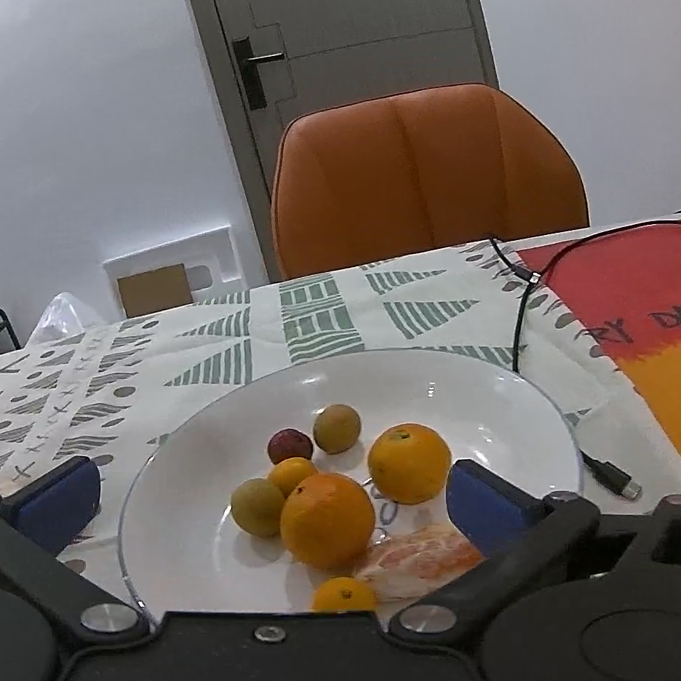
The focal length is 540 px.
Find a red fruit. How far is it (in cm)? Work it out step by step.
Pixel: (289, 444)
Opposite edges: (267, 449), (312, 441)
Size in the image = √((312 − 267)² + (449 − 441)²) = 46 px
True size ≈ 2.4 cm
Distance = focal length × true size / size in the image = 540 × 2.4 / 46 = 28.2 cm
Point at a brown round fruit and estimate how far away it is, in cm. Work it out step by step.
Pixel: (337, 424)
Opposite edges: (337, 404), (337, 453)
Size in the image = 453 − 404 = 49 px
True size ≈ 2.7 cm
Distance = focal length × true size / size in the image = 540 × 2.7 / 49 = 29.8 cm
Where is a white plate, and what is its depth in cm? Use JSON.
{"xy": [183, 552], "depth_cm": 23.2}
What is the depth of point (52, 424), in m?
0.415
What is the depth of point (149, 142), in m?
1.647
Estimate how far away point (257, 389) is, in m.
0.316
